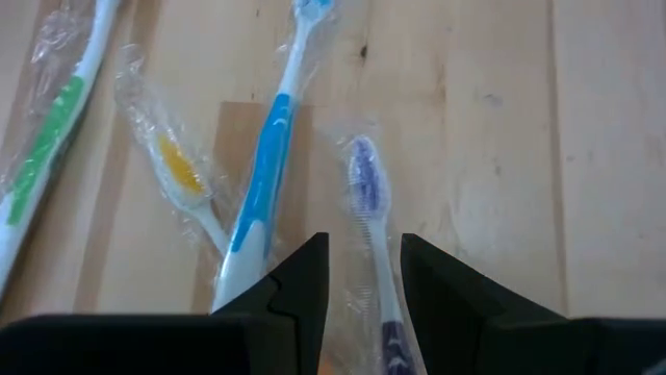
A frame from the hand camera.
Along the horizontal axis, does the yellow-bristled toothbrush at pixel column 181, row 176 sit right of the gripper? No
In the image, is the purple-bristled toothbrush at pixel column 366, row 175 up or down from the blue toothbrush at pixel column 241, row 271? Up
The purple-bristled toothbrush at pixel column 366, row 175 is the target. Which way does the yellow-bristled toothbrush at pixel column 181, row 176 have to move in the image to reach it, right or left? Right
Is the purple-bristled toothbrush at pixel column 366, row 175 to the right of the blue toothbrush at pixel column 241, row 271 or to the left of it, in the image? Right
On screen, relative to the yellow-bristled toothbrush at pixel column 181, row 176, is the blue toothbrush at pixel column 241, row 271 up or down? Down
